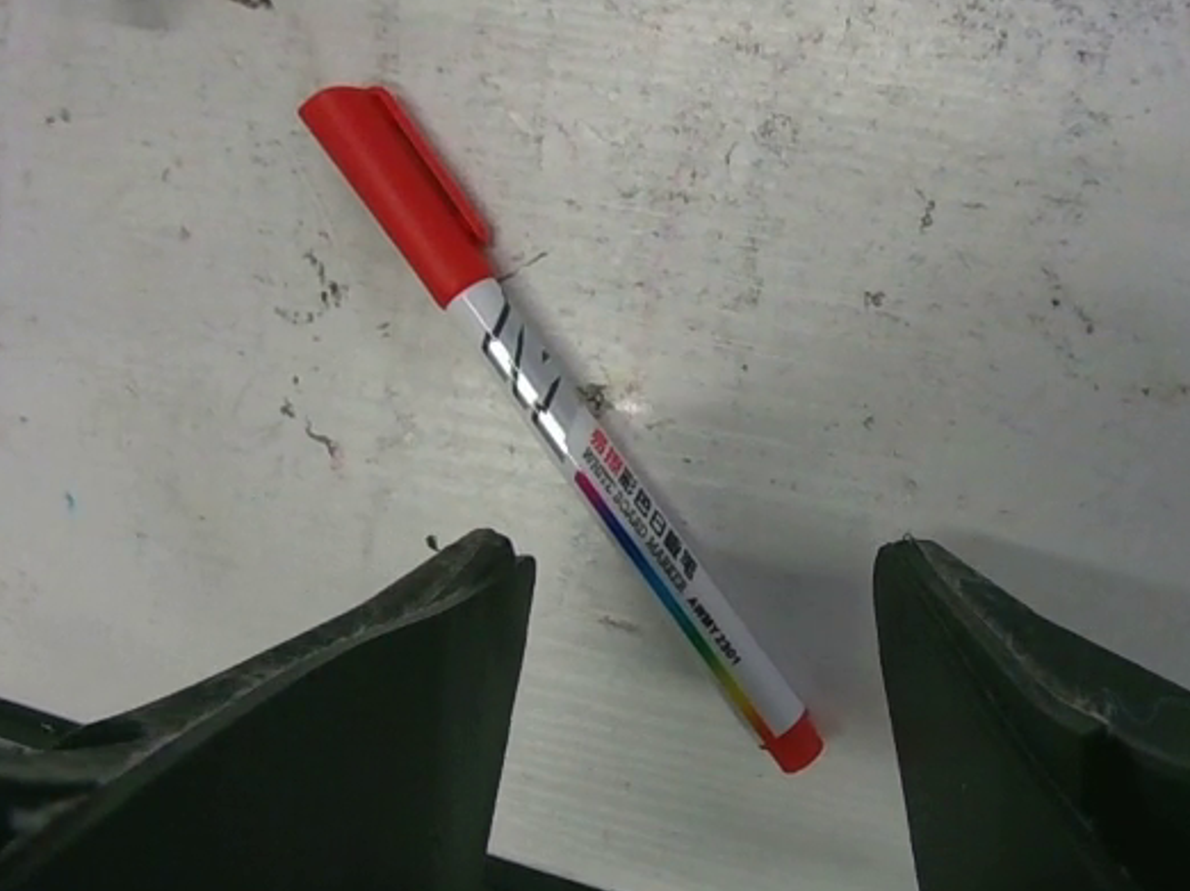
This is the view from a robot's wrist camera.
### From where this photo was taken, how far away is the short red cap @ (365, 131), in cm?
16.6 cm.

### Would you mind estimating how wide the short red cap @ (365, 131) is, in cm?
Roughly 1.4 cm.

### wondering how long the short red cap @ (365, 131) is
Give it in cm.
Roughly 3.9 cm.

